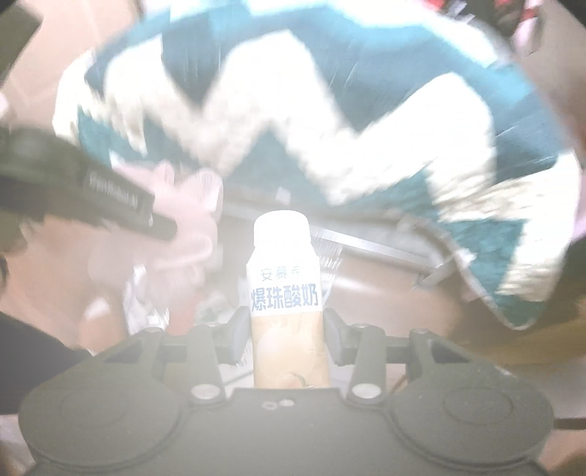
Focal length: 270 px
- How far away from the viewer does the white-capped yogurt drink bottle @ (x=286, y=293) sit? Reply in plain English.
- From the viewpoint of this photo, the white-capped yogurt drink bottle @ (x=286, y=293) is 122 mm away.
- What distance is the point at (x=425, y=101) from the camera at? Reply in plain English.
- The camera is separated from the point at (x=425, y=101) by 190 mm.
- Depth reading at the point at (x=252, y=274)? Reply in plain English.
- In this image, the depth of the point at (x=252, y=274) is roughly 131 mm.
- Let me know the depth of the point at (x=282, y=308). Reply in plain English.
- The camera's distance to the point at (x=282, y=308) comes out to 120 mm.
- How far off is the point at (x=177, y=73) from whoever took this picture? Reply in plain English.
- The range from the camera to the point at (x=177, y=73) is 219 mm.
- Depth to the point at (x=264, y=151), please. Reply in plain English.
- The camera's distance to the point at (x=264, y=151) comes out to 272 mm.
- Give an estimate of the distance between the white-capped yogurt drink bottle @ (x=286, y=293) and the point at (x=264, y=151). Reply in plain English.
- The white-capped yogurt drink bottle @ (x=286, y=293) and the point at (x=264, y=151) are 194 mm apart.
